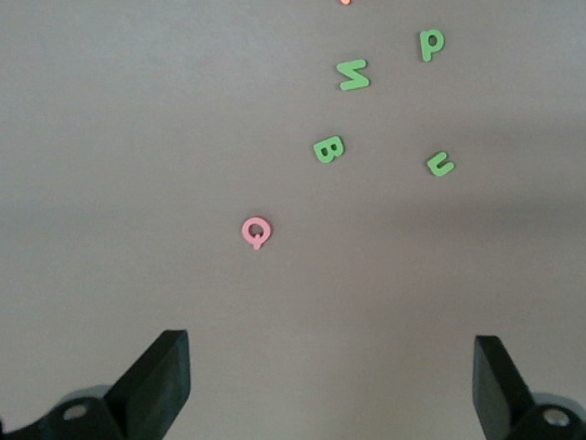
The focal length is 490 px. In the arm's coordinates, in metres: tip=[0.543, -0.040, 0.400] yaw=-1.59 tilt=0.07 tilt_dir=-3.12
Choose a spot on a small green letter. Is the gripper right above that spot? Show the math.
Small green letter: at (431, 39)
Where the gripper would land: (352, 173)
Offset right in the image ~ 0.090 m
Offset up in the image ~ 0.149 m
Image right, in the arm's axes = (cos(yaw), sin(yaw)) = (cos(-1.59), sin(-1.59)) = (-0.019, -1.000)
Image up, in the arm's axes = (-sin(yaw), cos(yaw)) = (1.000, -0.019)
Move = offset right * image right + offset up * image up = 0.090 * (-0.019, -1.000) + 0.149 * (1.000, -0.019) = (0.147, -0.093) m
Goal = tip + move = (0.543, -0.040) + (0.147, -0.093) = (0.690, -0.133) m
Distance to move = sqrt(0.147**2 + (-0.093)**2) = 0.174 m
Lined up (within 0.02 m)? 0.174 >= 0.02, so no
